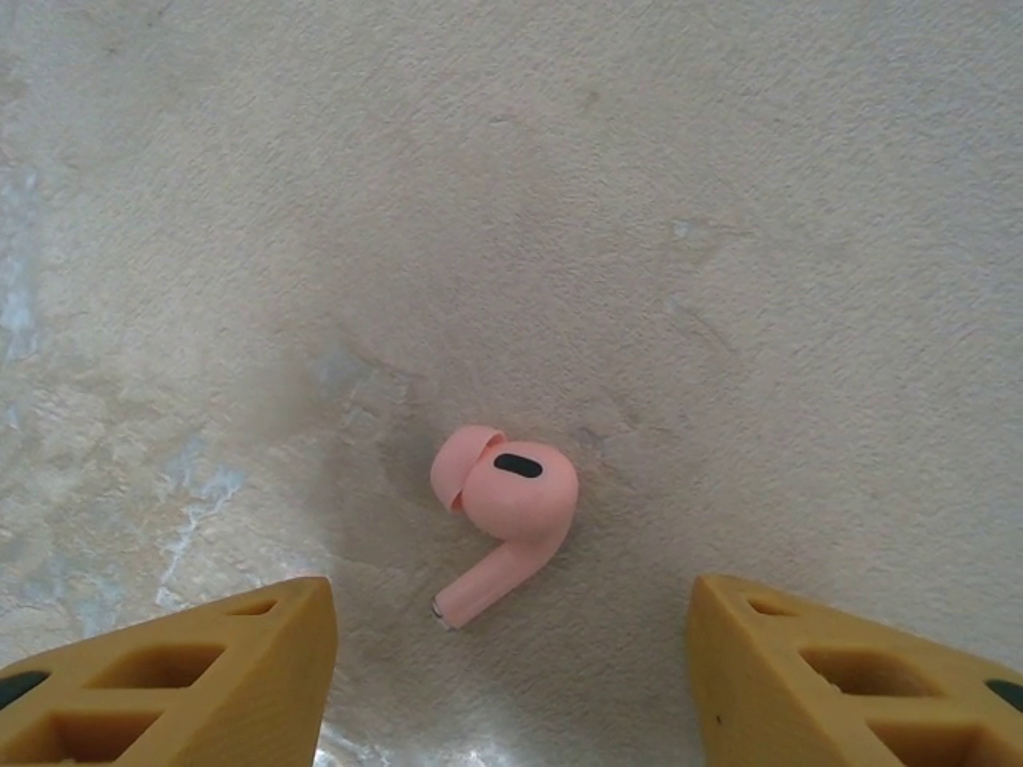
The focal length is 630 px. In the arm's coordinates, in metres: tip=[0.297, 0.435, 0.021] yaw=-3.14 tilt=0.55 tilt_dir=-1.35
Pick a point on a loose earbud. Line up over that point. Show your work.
Loose earbud: pixel (509, 508)
Spot straight below the gripper: (514, 602)
Error right in the picture ≈ 0.001 m
Error up in the picture ≈ 0.015 m
Picture right, in the arm's axes = (cos(yaw), sin(yaw)) = (cos(-3.14), sin(-3.14)) = (-1.000, -0.002)
Picture up, in the arm's axes = (-sin(yaw), cos(yaw)) = (0.002, -1.000)
Move = error right · picture right + error up · picture up = 0.001 · (-1.000, -0.002) + 0.015 · (0.002, -1.000) = (-0.001, -0.015) m
Target = tip + move = (0.297, 0.435) + (-0.001, -0.015) = (0.296, 0.420) m
Length of the move = √((-0.001)² + (-0.015)²) = 0.015 m
Lined up already (within 0.02 m)? 0.015 < 0.02, so yes
